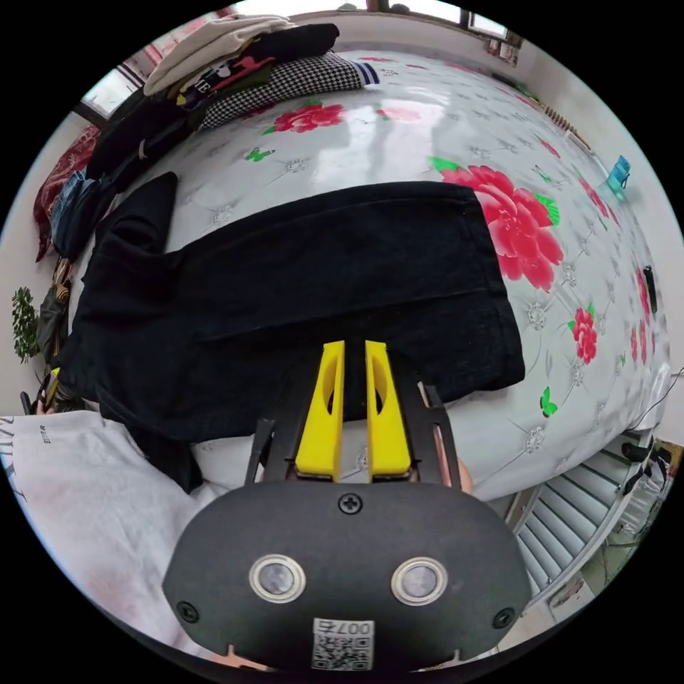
Input: Estimate the distance between the camera and pixel (324,216). Report lengths in millimeters.
Output: 155 millimetres
Input: When you look at this photo, can you tell me which of the two, pixel (293,315) or pixel (389,375), is positioned farther away from the camera that took it?
Output: pixel (293,315)
Input: From where this photo was taken, how far away is pixel (236,289)? Report lengths in millimeters.
Output: 170 millimetres
Input: How far does the camera sit from pixel (320,249)? Report lengths in millimeters.
Output: 162 millimetres
